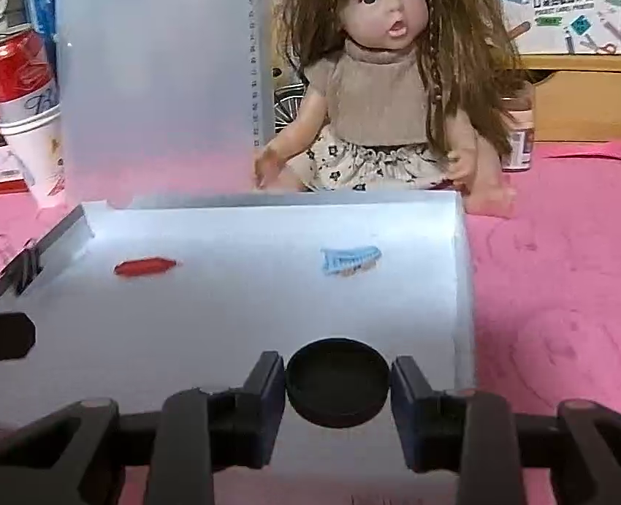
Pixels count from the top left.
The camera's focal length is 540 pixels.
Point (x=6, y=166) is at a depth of 56.6 cm.
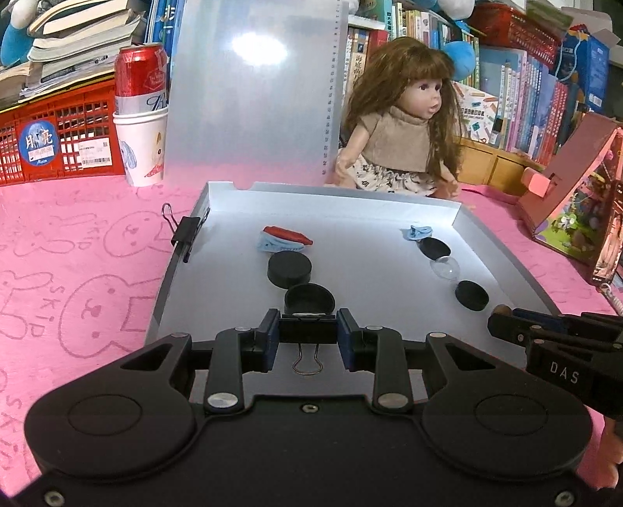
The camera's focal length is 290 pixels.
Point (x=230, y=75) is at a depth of 31.1 cm.
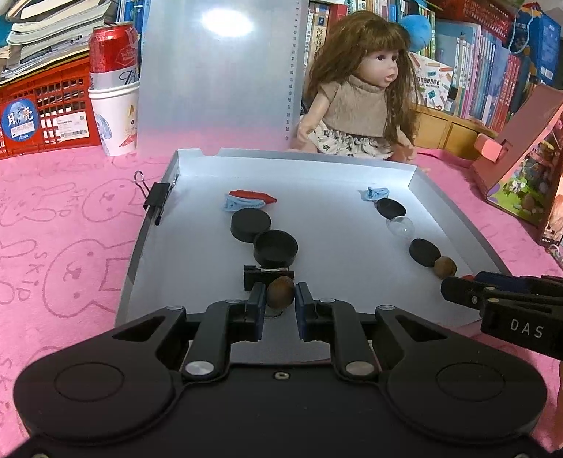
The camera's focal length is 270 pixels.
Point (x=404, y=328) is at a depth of 8.3 cm.
